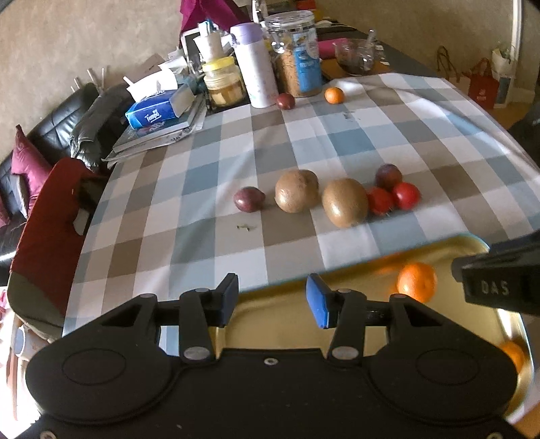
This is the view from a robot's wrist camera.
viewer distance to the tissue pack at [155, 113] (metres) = 0.53
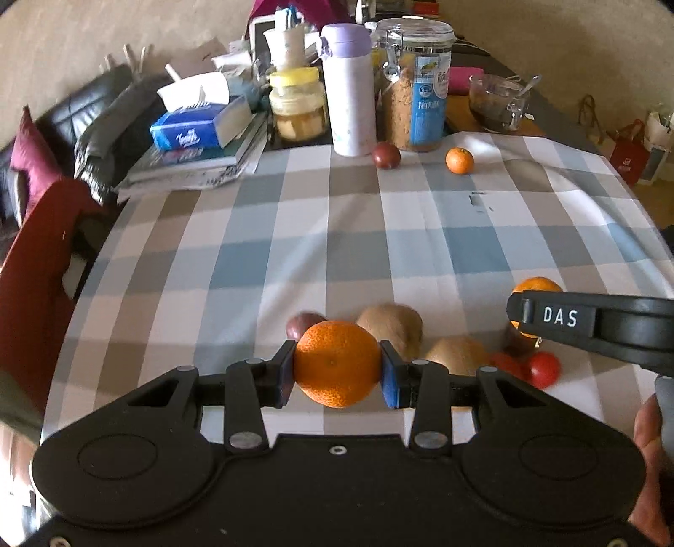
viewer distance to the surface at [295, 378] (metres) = 0.13
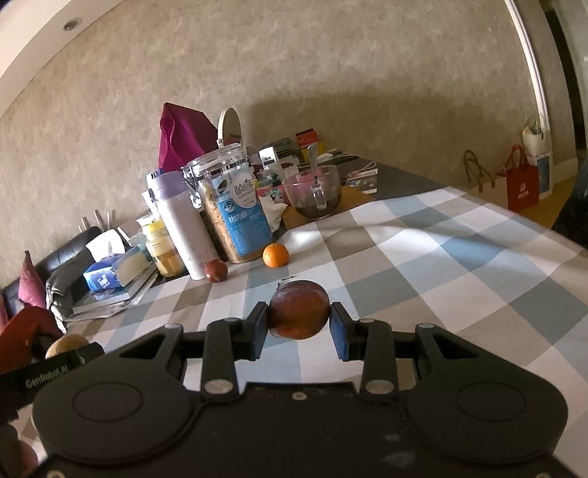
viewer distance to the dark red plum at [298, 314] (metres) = 0.13
